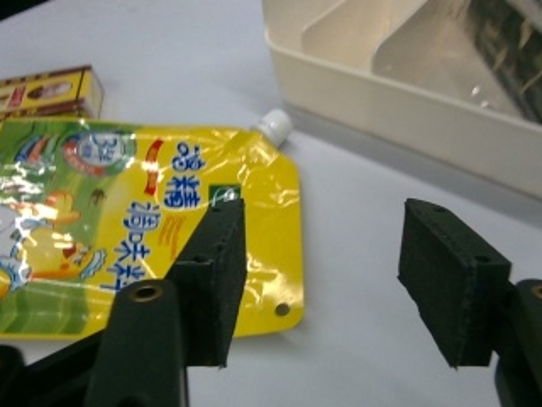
Query: What's the camera depth reading for point 217,102?
Result: Approximately 28.8 centimeters
Query: Is point 334,389 more than 20 centimeters from where the picture was taken? (yes/no)
Result: No
Query: Less than 13 centimeters between the lens and point 212,80? (yes/no)
Result: No
Query: Can you see whether point 519,384 or point 285,372 is farther from the camera?
Result: Point 285,372
Query: How far away does point 224,306 sit from the point where this was shot?
Result: Approximately 7.7 centimeters
Query: Work out how far point 446,268 is from the camera's viewpoint.
Result: Approximately 7.5 centimeters
